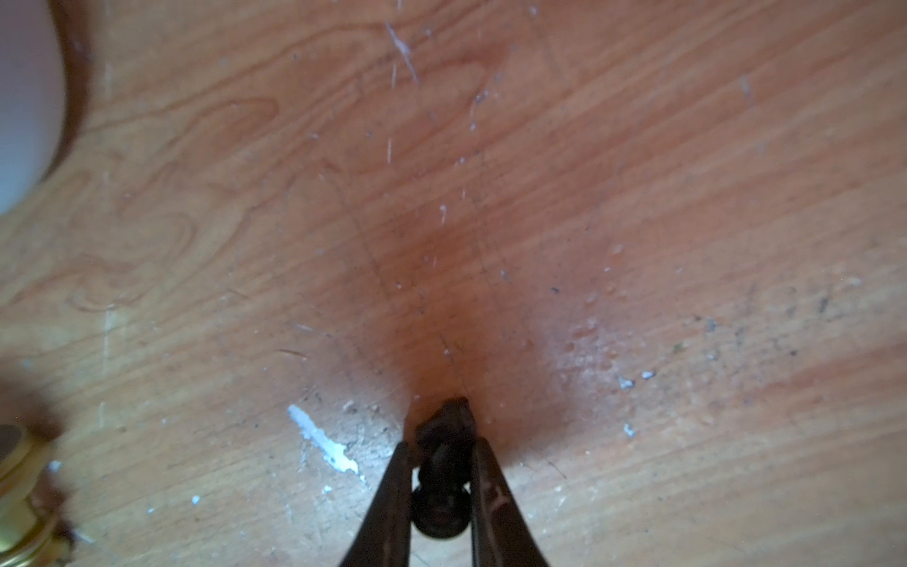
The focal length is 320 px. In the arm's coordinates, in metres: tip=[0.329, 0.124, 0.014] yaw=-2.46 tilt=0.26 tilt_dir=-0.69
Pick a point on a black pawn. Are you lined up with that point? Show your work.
Black pawn: pixel (438, 513)
Spot straight below the gripper: (445, 458)
Offset right in the picture ≈ -0.002 m
Offset up in the picture ≈ -0.007 m
Picture right, in the arm's axes = (cos(yaw), sin(yaw)) = (cos(-2.46), sin(-2.46)) = (-0.777, -0.630)
Picture up, in the arm's axes = (-sin(yaw), cos(yaw)) = (0.630, -0.777)
Move = offset right · picture right + offset up · picture up = -0.002 · (-0.777, -0.630) + (-0.007) · (0.630, -0.777) = (-0.003, 0.007) m
Target = tip + move = (0.329, 0.124) + (-0.003, 0.007) = (0.326, 0.131) m
Distance to move = √((-0.003)² + 0.007²) = 0.008 m
Lined up (within 0.02 m)? 0.008 < 0.02, so yes
